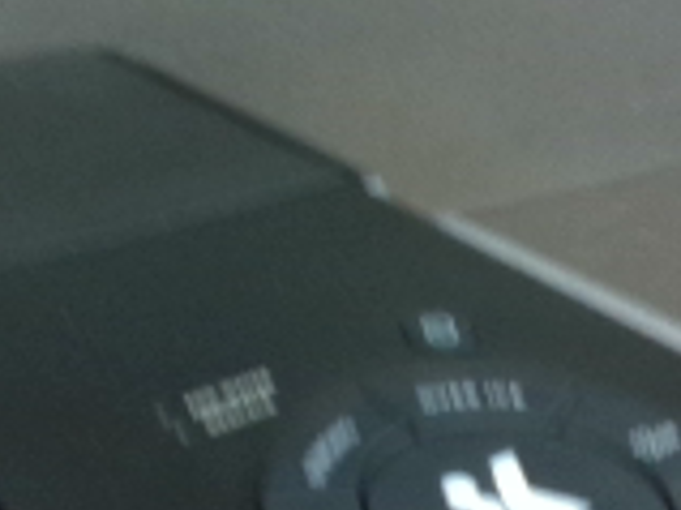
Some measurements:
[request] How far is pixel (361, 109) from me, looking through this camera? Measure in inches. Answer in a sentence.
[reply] Pixel (361, 109) lies at roughly 20.8 inches from the camera.
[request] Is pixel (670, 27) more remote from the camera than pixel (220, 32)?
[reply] Yep
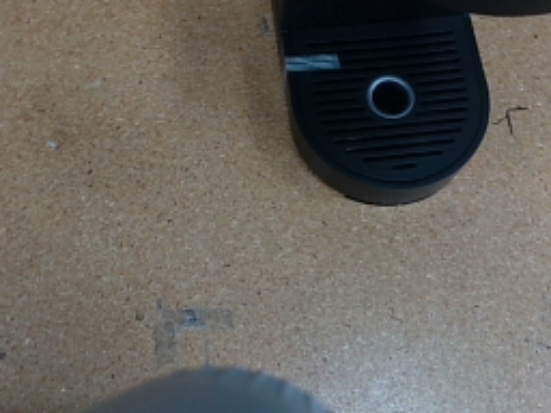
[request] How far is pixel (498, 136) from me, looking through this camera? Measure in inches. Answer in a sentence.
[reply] Pixel (498, 136) lies at roughly 16.4 inches from the camera.
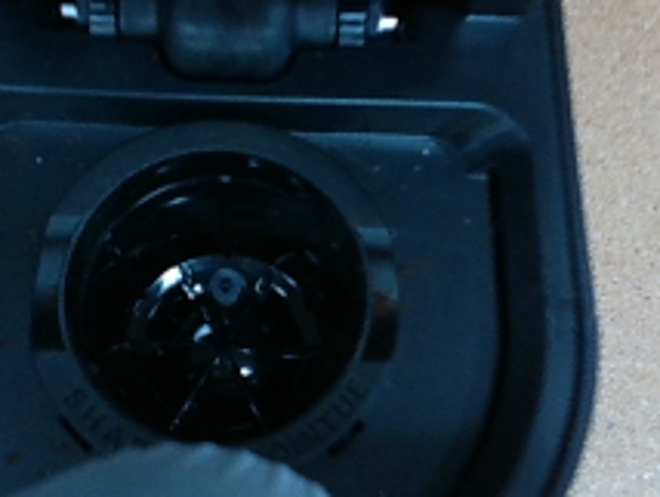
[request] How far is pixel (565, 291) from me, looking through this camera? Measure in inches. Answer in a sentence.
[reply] Pixel (565, 291) lies at roughly 6.0 inches from the camera.
